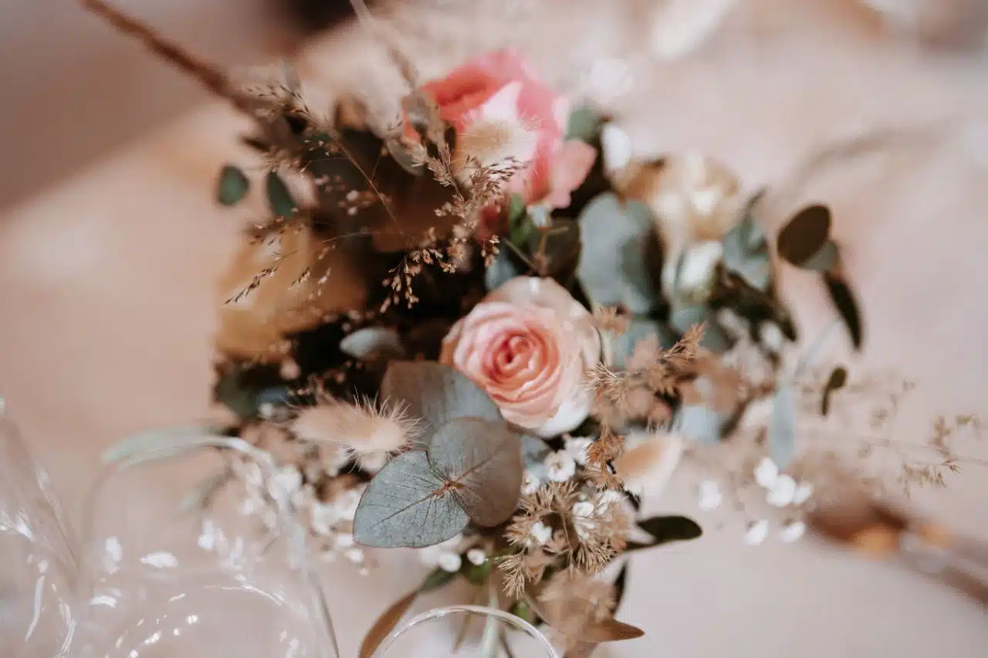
Input: What is the true length of the fluffy cream plume at (358, 427), not its size in pixels, in millimeters? Just the number.
Output: 43
Input: What's the depth of the clear glass at (461, 618) in this frame, in millimeters? Just the number.
Output: 321
